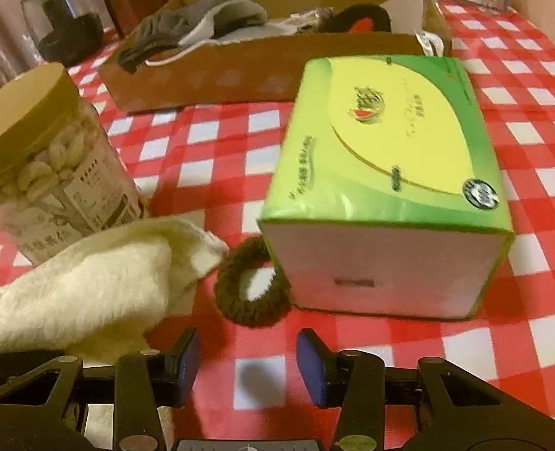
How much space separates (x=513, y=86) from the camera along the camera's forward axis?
11.46 inches

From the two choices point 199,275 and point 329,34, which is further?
point 329,34

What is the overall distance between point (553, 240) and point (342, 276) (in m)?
0.153

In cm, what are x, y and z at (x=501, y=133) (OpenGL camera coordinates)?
(18.1, 7.6, -25.5)

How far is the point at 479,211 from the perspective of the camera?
0.119m

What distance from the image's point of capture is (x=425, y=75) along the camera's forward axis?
175 millimetres

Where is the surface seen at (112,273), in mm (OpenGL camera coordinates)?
(-82, -23, -171)

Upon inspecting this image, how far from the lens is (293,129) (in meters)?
0.169

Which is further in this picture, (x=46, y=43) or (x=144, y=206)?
(x=46, y=43)

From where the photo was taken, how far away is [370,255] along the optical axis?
0.474ft

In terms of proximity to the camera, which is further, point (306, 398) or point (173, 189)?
point (173, 189)

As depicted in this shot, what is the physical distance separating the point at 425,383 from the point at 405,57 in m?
0.181

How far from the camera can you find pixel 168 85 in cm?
33.6

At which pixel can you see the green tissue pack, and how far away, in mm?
[388,181], 133 mm

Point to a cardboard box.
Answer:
(248, 71)

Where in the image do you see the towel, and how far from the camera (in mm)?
(89, 292), 161 mm

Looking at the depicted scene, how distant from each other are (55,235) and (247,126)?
0.184 meters

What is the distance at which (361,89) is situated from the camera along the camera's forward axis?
0.174 meters

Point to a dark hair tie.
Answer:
(248, 286)

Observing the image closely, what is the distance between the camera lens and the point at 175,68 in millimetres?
317

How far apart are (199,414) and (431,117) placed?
0.182 meters
